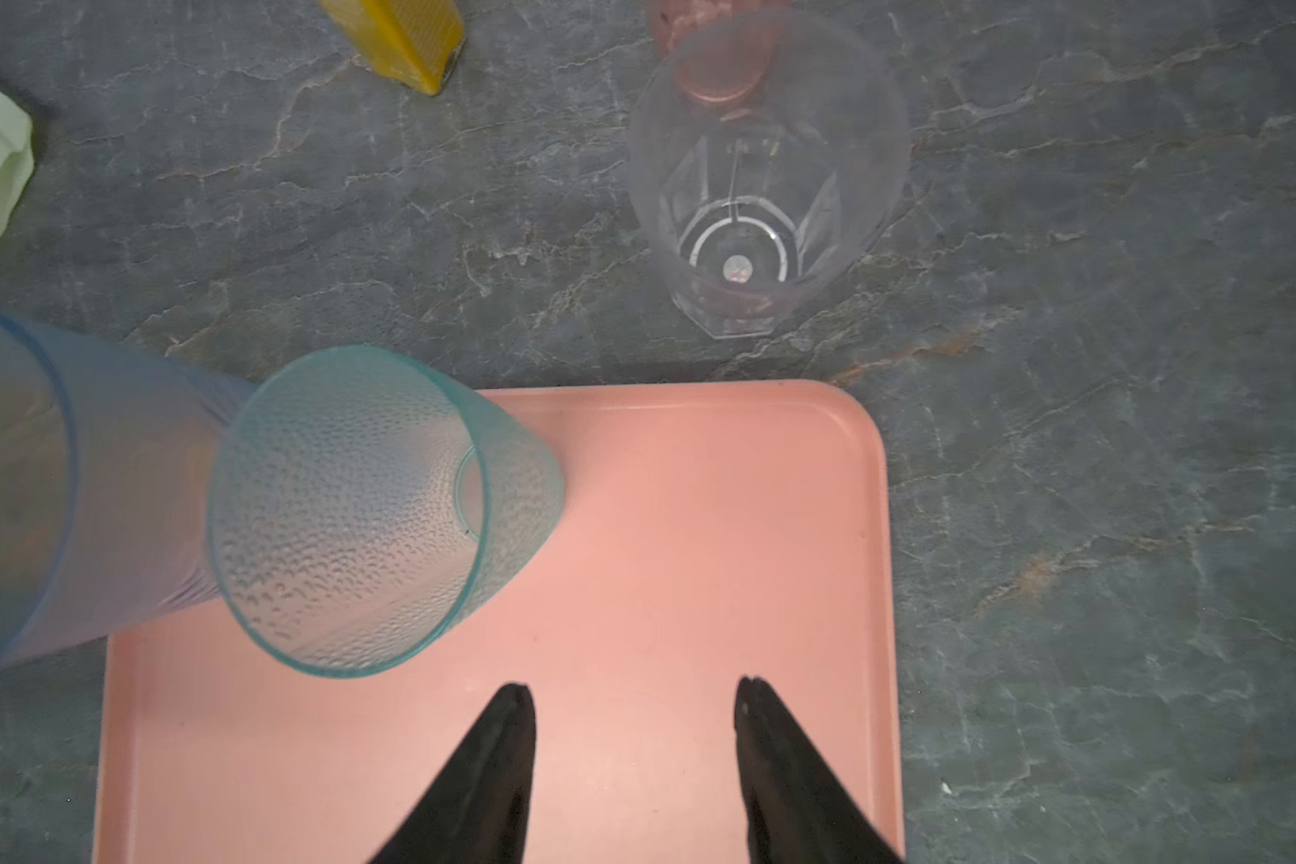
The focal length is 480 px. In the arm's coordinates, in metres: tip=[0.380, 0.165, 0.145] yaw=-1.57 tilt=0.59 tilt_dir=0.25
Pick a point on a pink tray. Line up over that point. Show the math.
Pink tray: at (712, 568)
Where the gripper would land: (672, 577)
Error right in the image: about 0.018 m
Error up in the image: about 0.003 m
Image right, in the arm's axes = (cos(yaw), sin(yaw)) = (cos(-1.57), sin(-1.57)) = (0.001, -1.000)
Image up, in the arm's axes = (-sin(yaw), cos(yaw)) = (1.000, 0.001)
Move = error right * image right + error up * image up = 0.018 * (0.001, -1.000) + 0.003 * (1.000, 0.001) = (0.003, -0.018) m
Goal = tip + move = (0.380, 0.165) + (0.003, -0.018) = (0.383, 0.147) m
Length of the move = sqrt(0.003^2 + (-0.018)^2) = 0.018 m
Lined up before the move (within 0.02 m)? 0.018 < 0.02, so yes
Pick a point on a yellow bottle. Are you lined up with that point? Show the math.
Yellow bottle: at (405, 34)
Where the gripper would land: (672, 577)
Error right in the image: about -0.119 m
Error up in the image: about 0.237 m
Image right, in the arm's axes = (cos(yaw), sin(yaw)) = (cos(-1.57), sin(-1.57)) = (0.001, -1.000)
Image up, in the arm's axes = (-sin(yaw), cos(yaw)) = (1.000, 0.001)
Move = error right * image right + error up * image up = -0.119 * (0.001, -1.000) + 0.237 * (1.000, 0.001) = (0.237, 0.119) m
Goal = tip + move = (0.380, 0.165) + (0.237, 0.119) = (0.617, 0.284) m
Length of the move = sqrt(0.237^2 + 0.119^2) = 0.265 m
Lined up (within 0.02 m)? 0.265 >= 0.02, so no
